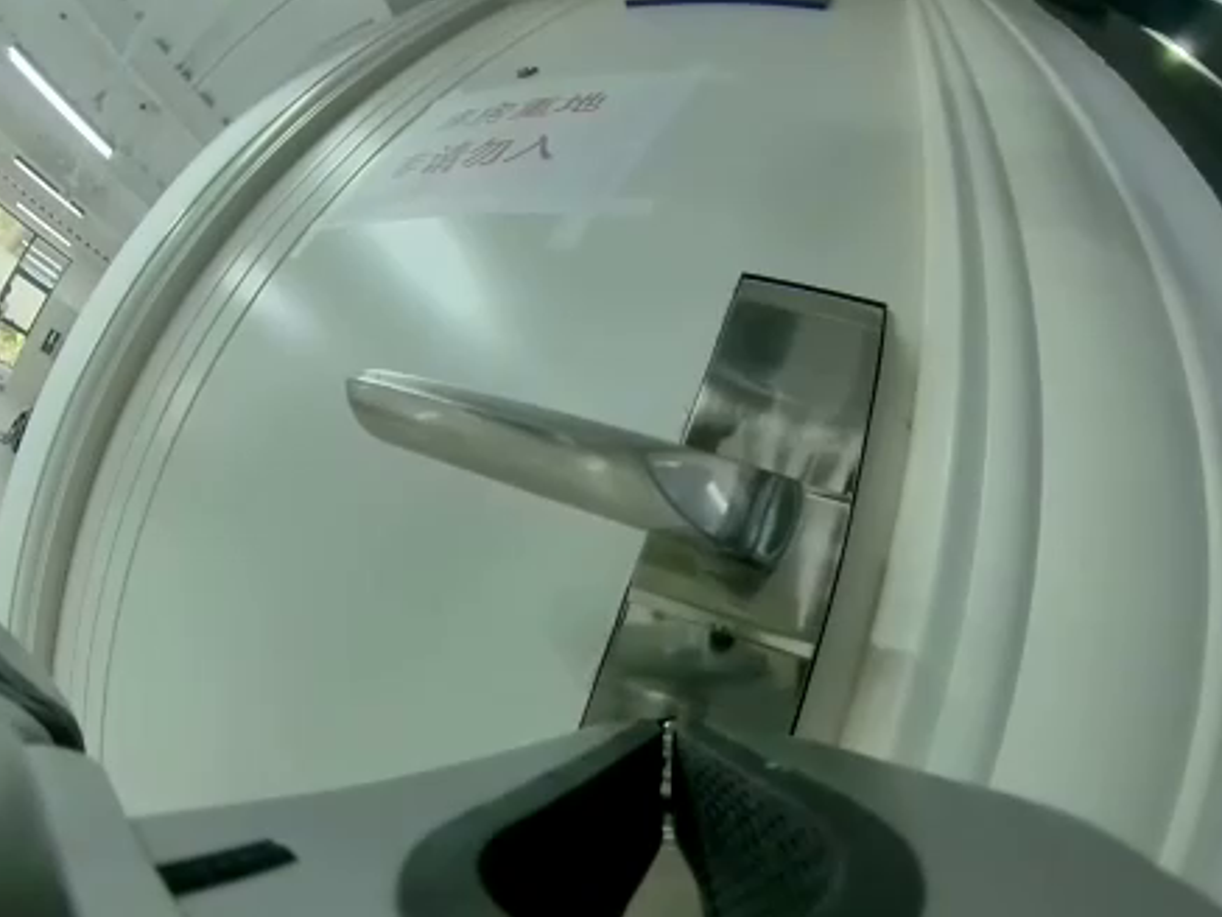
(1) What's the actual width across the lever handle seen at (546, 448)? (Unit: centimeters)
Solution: 2.0
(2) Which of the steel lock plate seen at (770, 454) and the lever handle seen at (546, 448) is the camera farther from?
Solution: steel lock plate
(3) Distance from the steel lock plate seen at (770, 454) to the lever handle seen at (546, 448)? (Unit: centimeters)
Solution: 8.4
